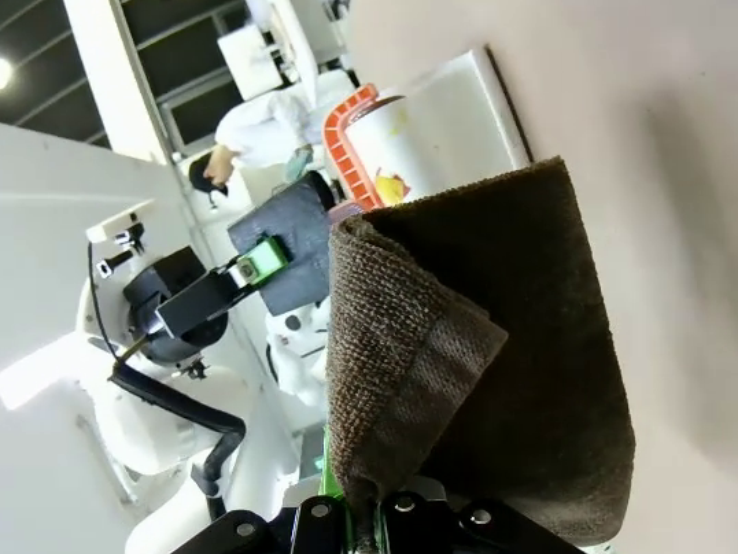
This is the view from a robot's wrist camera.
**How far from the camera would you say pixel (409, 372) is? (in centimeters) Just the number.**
10.8

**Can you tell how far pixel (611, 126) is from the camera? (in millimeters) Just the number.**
196

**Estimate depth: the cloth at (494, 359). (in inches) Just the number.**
4.8

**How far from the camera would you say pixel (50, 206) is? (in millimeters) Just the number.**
2810

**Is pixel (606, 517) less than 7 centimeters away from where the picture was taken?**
No.

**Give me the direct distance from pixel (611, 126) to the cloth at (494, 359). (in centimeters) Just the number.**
13.7

